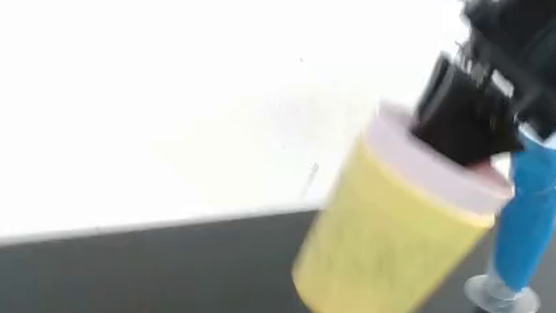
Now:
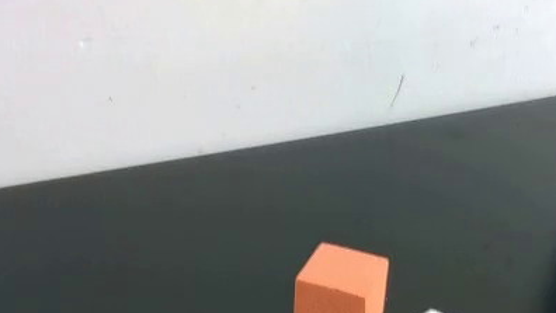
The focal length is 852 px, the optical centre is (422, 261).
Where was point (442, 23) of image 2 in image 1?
[360, 118]
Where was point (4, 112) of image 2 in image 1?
out of view
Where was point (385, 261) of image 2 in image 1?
out of view
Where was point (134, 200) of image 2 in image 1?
[17, 276]
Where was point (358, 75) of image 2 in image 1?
[271, 161]
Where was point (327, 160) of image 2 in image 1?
[230, 246]
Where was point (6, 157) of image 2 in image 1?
out of view
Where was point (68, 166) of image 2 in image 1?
out of view
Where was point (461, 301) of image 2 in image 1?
out of view
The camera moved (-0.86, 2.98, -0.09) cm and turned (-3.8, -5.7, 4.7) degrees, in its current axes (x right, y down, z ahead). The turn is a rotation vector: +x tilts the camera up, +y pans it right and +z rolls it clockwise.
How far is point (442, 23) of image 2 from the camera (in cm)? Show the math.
Same point in image 1: (360, 118)
Lens distortion: small
Corrected for the turn = (360, 118) rotated by (3.8, 5.7, -4.7) degrees = (431, 62)
Shift in y = 62 - 23 = 39 px
Pixels from centre = 62 - 261 = -199 px
Depth = (focal length * move down - pixels from centre * move ahead) / shift = (852 * 2.98 - (-199) * (-0.09)) / 39 = (2538.96 - 17.91) / 39 = 2521.05 / 39 = 64.6 cm
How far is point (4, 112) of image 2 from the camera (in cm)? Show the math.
Same point in image 1: out of view, so can't triangulate
Depth by eye ~ 50.8 cm
